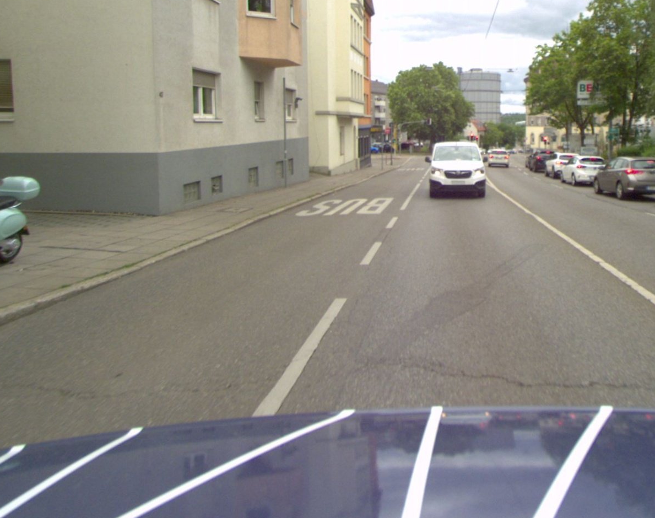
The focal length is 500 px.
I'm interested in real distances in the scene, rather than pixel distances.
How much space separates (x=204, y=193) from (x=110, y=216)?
243cm

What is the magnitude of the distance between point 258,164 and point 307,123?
636 centimetres

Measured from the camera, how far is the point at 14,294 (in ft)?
23.0

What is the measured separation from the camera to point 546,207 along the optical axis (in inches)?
573

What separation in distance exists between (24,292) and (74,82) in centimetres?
662

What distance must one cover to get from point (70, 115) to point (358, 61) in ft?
75.7

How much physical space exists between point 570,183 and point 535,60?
24.3m

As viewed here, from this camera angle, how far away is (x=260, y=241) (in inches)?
400

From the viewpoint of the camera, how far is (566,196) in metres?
18.9

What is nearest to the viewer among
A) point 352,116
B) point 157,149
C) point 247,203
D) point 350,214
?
point 157,149

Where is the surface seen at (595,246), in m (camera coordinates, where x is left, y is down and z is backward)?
(-4.85, -0.15, -8.43)

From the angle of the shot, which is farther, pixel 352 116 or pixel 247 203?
pixel 352 116

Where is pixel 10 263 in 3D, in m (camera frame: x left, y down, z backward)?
(3.92, -0.06, -7.66)

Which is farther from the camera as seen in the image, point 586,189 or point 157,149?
point 586,189

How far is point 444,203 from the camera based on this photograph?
16162 millimetres

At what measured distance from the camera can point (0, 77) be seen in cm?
1230

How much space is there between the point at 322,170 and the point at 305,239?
19572 millimetres

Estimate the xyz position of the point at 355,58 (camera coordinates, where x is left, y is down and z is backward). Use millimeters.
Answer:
(-1712, -12560, -30388)

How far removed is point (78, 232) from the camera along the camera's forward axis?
11.0 metres

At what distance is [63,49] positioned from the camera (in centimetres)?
1166

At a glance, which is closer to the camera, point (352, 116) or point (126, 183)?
point (126, 183)

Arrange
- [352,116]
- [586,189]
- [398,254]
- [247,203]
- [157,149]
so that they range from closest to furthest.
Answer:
[398,254], [157,149], [247,203], [586,189], [352,116]

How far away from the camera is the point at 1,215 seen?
7.32 meters
